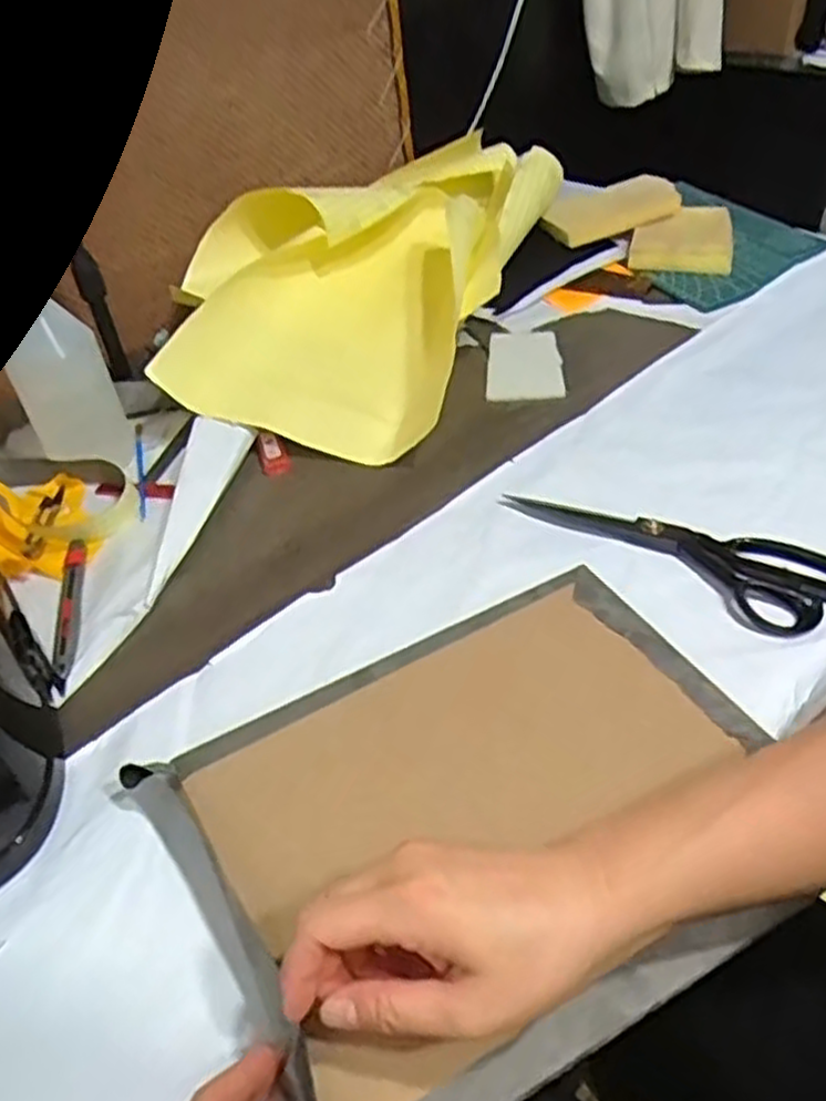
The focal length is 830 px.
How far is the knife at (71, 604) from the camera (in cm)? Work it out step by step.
Edge pixels: (79, 540), (61, 685)
Actual size across the line of sight: about 11.0 cm
Size in pixels = sqrt((79 - 61)^2 + (685 - 540)^2) = 146 px
Distance = focal length * actual size / size in pixels = 830 * 11.0 / 146 = 62.5 cm
